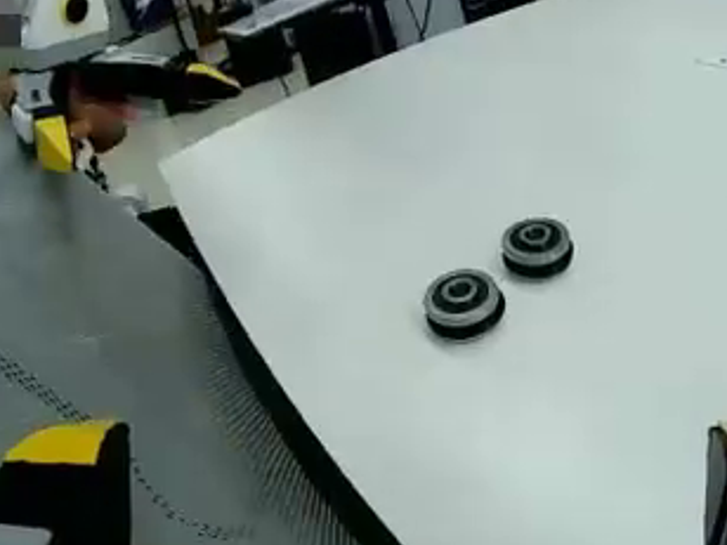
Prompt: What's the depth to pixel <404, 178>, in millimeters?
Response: 421 mm.

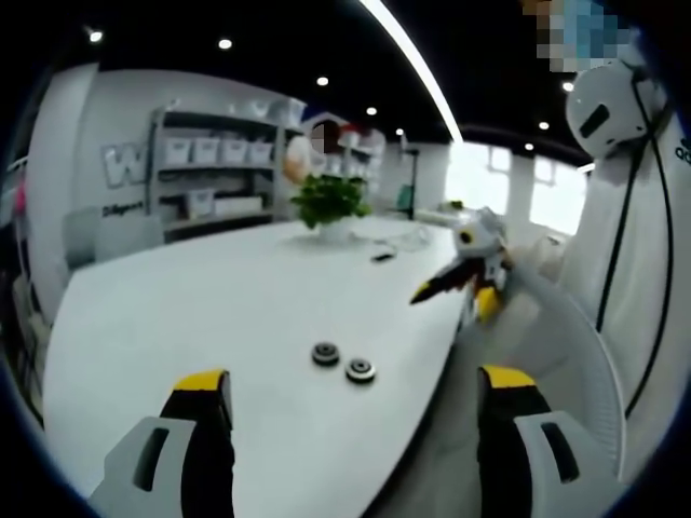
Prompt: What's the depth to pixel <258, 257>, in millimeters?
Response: 776 mm.

